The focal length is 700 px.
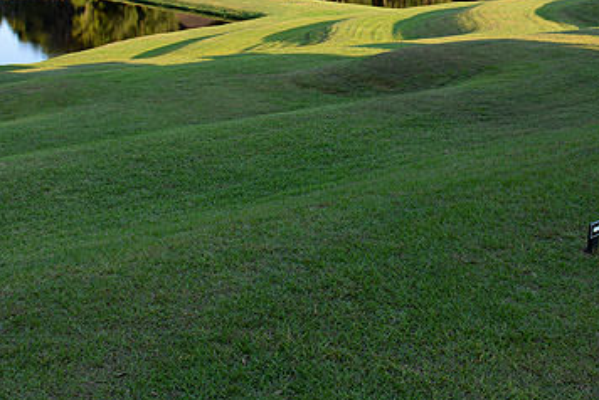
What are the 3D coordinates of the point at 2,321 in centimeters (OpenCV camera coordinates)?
(-209, 84, 539)

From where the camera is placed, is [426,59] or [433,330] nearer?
[433,330]

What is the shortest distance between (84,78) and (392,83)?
819 cm

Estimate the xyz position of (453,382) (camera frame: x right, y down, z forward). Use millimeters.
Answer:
(961, 1121, 4402)

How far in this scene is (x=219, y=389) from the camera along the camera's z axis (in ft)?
14.6

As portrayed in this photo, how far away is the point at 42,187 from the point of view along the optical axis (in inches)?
363

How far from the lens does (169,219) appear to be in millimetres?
7849

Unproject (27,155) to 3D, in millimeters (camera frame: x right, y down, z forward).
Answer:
(-3979, -696, 10866)

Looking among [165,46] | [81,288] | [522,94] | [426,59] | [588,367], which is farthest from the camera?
[165,46]

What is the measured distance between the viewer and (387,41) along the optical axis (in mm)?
27263

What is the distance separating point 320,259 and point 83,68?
67.4ft

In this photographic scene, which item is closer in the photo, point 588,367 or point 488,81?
point 588,367

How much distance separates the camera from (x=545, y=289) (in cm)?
549

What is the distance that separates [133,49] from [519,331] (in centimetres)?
2767

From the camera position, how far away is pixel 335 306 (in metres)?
5.31

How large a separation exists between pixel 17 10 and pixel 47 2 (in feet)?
18.1

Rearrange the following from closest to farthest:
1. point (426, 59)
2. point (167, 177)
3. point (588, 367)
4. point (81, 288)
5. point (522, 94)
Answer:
point (588, 367)
point (81, 288)
point (167, 177)
point (522, 94)
point (426, 59)

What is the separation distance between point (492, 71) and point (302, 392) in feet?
44.6

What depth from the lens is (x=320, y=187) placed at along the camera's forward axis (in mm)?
8628

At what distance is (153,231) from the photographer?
288 inches

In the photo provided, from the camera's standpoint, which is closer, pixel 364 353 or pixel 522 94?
pixel 364 353

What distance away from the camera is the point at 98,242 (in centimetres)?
702

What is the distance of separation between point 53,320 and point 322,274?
6.55ft
